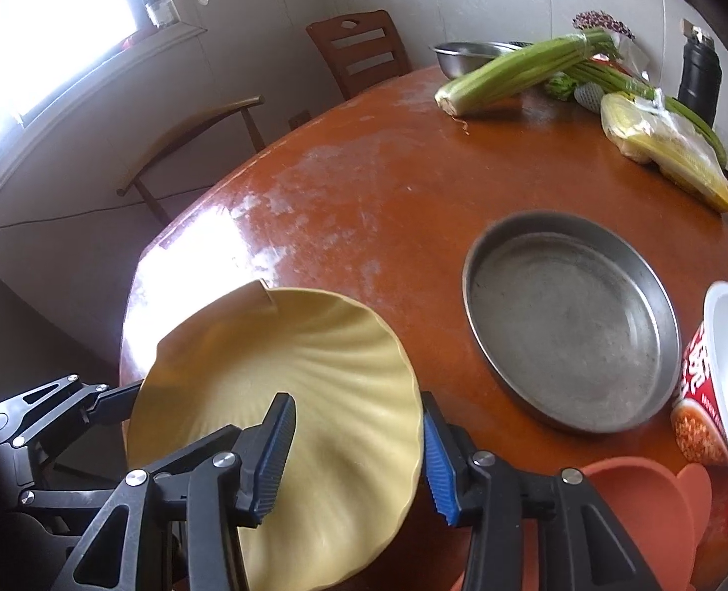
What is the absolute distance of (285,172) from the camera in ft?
0.956

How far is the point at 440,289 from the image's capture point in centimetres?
17.3

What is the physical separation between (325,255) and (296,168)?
0.140 meters

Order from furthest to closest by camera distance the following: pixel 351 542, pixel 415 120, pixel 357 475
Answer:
pixel 415 120
pixel 357 475
pixel 351 542

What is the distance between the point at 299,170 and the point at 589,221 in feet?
0.846

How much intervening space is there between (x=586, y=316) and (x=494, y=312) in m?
0.059

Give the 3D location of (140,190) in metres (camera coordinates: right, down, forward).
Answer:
(-0.637, -0.320, 0.681)

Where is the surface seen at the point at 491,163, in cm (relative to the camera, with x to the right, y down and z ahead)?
(11.5, -12.2, 24.4)

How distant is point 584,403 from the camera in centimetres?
11.7

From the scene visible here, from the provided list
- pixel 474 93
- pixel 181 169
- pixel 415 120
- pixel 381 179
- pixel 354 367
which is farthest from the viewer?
pixel 181 169

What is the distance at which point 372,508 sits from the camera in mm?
91

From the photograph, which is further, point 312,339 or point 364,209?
point 364,209

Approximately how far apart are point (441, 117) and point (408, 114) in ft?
0.139

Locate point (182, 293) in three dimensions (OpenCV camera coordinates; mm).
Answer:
(-144, -4, 214)

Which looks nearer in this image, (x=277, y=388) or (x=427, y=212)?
(x=277, y=388)

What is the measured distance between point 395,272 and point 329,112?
1.057ft

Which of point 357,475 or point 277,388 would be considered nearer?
point 357,475

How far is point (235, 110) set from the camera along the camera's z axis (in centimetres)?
73.5

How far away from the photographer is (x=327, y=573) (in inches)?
2.90

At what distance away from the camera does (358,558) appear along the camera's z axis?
2.97 inches

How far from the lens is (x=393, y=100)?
14.71 inches

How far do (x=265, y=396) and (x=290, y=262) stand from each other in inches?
3.92

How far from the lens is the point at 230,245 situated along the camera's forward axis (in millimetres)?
235
